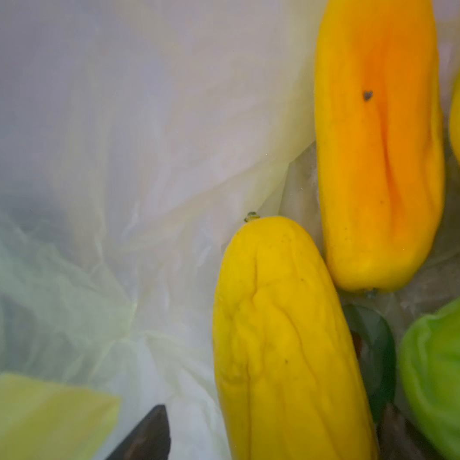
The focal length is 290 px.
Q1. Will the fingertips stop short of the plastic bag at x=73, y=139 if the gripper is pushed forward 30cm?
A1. no

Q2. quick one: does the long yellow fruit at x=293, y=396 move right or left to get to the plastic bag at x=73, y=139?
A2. left

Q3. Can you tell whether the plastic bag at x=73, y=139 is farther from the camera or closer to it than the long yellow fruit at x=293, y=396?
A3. farther

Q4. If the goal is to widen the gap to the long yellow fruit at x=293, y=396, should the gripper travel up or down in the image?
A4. down

